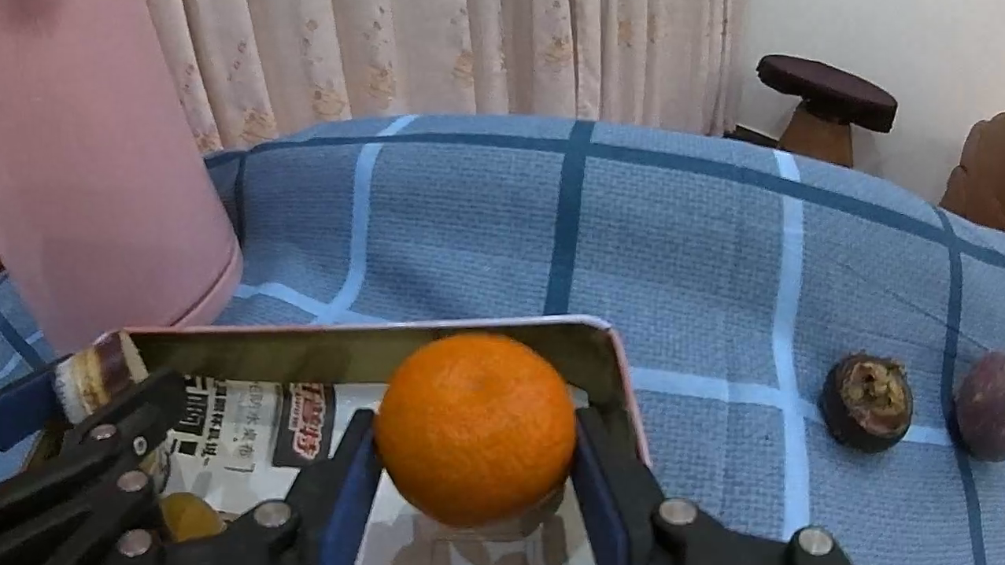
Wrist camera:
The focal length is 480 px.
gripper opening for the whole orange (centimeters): 4.3
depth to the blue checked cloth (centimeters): 18.5
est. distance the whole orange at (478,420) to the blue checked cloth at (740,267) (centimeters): 15.2
